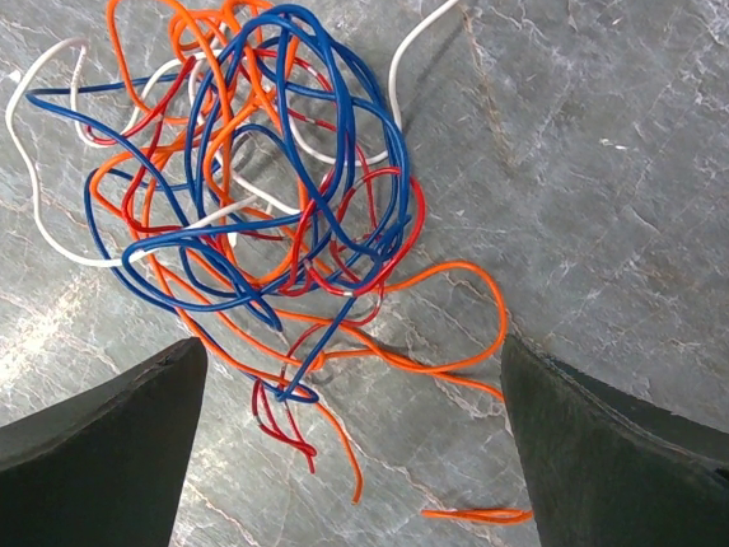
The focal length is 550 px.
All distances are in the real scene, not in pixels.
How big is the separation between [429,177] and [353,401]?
0.274ft

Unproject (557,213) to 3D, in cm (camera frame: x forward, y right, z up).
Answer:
(16.8, 5.9, 1.8)

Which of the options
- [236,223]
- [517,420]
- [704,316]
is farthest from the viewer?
[236,223]

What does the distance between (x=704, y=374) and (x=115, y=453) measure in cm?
16.6

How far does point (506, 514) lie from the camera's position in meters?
0.195

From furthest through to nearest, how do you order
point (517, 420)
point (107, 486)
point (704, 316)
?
point (704, 316) > point (517, 420) > point (107, 486)

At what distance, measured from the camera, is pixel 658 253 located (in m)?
0.165

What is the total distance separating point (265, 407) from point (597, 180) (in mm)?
139

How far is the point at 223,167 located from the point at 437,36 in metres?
0.078

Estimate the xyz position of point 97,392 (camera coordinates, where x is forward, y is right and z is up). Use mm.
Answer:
(103, -51, -23)

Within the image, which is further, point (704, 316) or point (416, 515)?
point (416, 515)

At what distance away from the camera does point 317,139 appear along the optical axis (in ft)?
0.586

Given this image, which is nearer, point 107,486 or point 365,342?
point 107,486

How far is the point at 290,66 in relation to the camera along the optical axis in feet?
0.559

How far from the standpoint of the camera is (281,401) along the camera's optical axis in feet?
0.669

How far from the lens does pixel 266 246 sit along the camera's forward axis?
7.53 inches

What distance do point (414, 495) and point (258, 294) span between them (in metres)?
0.094

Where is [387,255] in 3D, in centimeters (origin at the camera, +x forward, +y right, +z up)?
(17.7, 0.7, 0.6)

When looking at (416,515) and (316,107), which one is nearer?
(316,107)

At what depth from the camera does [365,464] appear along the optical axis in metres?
0.203

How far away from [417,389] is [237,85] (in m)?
0.116

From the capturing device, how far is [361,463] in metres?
0.203

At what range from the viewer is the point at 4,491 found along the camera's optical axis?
0.064 meters
